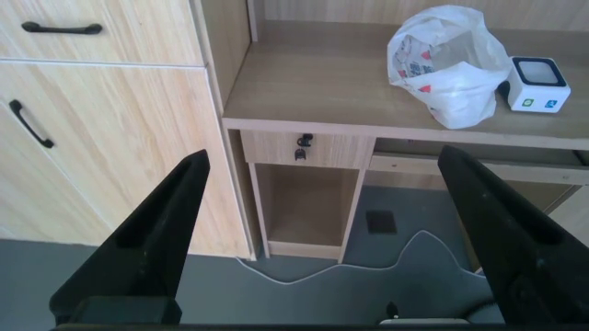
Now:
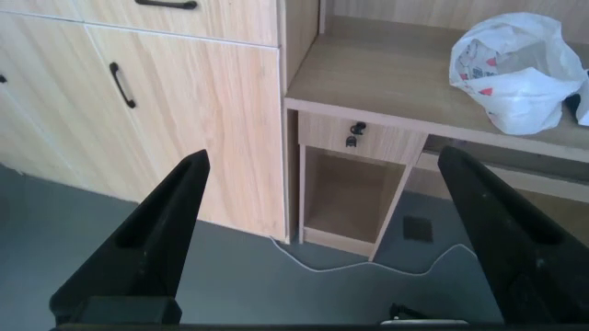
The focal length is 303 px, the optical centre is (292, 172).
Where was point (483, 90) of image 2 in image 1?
[422, 87]
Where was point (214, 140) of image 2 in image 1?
[154, 169]
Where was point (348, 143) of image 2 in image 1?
[297, 156]
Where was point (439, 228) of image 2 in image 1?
[401, 218]
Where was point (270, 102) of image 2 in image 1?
[207, 124]
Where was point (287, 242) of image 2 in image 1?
[253, 258]
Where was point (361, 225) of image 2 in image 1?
[325, 231]
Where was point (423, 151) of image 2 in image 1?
[374, 154]
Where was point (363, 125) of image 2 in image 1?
[310, 136]
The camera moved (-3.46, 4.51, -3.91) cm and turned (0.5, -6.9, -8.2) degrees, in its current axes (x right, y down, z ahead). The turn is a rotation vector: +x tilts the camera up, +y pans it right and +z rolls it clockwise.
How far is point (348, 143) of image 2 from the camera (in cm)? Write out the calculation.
Same point in image 1: (297, 156)
Lens distortion: small
Corrected for the turn = (297, 156) rotated by (-0.5, 6.9, 8.2) degrees = (336, 162)
Disparity in y = 162 − 143 = 19 px
Pixels from centre = 162 − 172 = -10 px
Depth = (focal length × move down − pixels from centre × move ahead) ÷ disparity = (303 × 4.51 − (-10) × (-3.91)) ÷ 19 = (1366.53 − 39.1) ÷ 19 = 1327.43 ÷ 19 = 69.9 cm
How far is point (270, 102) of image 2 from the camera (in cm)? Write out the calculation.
Same point in image 1: (207, 124)
Lens distortion: small
Corrected for the turn = (207, 124) rotated by (-0.5, 6.9, 8.2) degrees = (252, 119)
Disparity in x = 252 − 270 = -18 px
Pixels from centre = 252 − 292 = -40 px
Depth = (focal length × move right − pixels from centre × move ahead) ÷ disparity = (303 × (-3.46) − (-40) × (-3.91)) ÷ (-18) = (-1048.38 − 156.4) ÷ (-18) = -1204.78 ÷ (-18) = 66.9 cm
